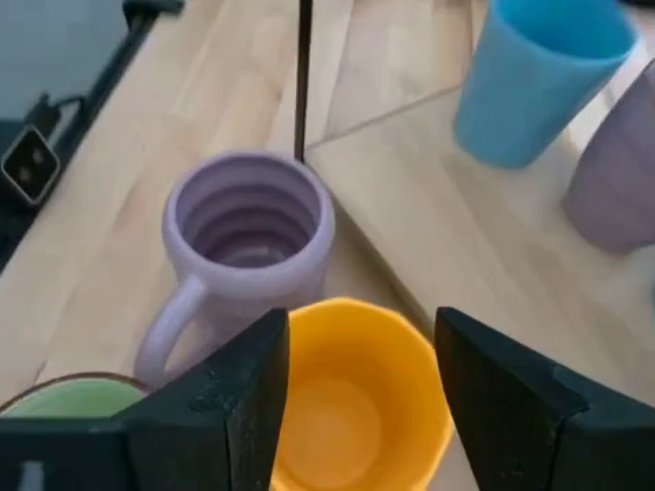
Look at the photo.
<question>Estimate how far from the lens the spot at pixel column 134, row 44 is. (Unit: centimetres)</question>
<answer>Close to 43.9 cm.</answer>
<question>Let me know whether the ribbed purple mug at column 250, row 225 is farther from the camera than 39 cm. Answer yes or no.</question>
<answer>no</answer>
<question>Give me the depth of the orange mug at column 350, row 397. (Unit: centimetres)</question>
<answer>26.9 cm or so.</answer>
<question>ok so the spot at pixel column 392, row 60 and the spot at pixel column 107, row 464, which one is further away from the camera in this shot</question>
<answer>The spot at pixel column 392, row 60 sits farther back.</answer>
